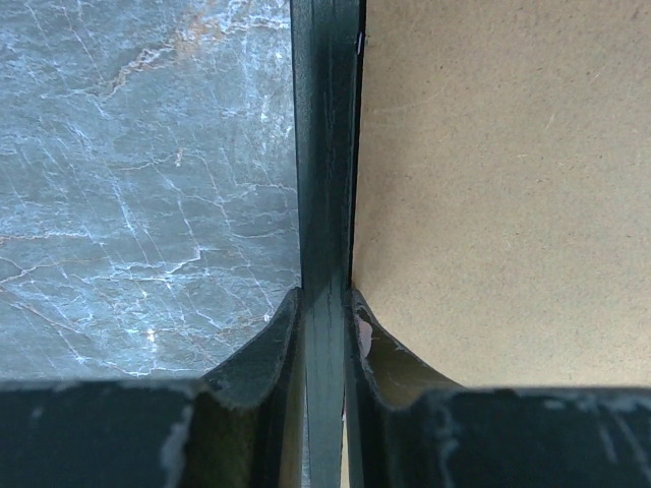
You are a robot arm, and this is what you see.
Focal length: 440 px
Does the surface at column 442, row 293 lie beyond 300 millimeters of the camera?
Nope
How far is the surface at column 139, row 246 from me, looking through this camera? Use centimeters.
16.0 centimeters
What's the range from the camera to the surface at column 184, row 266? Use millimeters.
164 millimeters
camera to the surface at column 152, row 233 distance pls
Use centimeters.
15.6 centimeters
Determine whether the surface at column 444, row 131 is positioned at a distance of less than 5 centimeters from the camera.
Nope
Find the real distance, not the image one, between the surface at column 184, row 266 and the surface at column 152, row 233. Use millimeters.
17 millimeters
